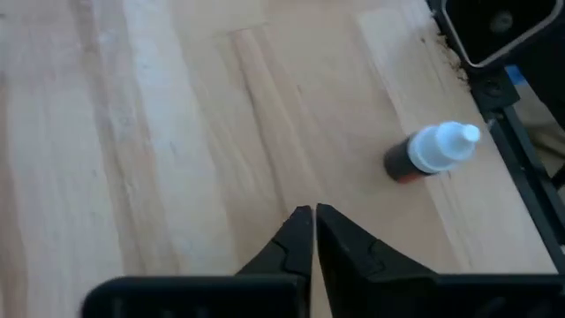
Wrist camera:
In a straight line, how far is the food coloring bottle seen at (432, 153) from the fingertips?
1.9 inches
